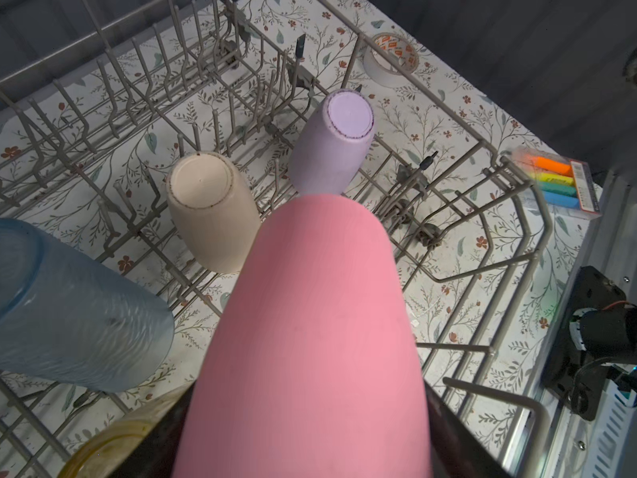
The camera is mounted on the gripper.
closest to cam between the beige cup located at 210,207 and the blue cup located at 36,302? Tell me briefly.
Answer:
The blue cup, it seems.
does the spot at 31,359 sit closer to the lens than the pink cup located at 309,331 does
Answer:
nope
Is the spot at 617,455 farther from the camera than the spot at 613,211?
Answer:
nope
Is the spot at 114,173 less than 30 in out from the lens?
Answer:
yep
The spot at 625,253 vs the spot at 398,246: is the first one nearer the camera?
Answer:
nope
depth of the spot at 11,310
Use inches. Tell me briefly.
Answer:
Approximately 4.8 in.
